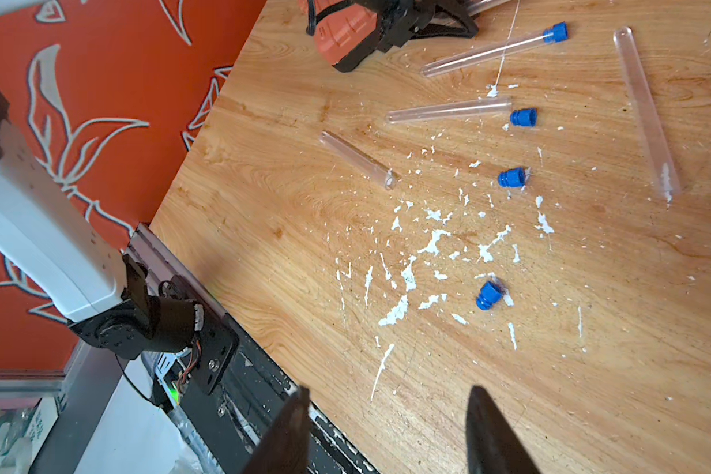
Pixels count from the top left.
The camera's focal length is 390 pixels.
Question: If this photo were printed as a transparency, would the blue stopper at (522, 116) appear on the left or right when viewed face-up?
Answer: right

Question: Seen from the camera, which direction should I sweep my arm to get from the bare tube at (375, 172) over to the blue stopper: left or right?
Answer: right

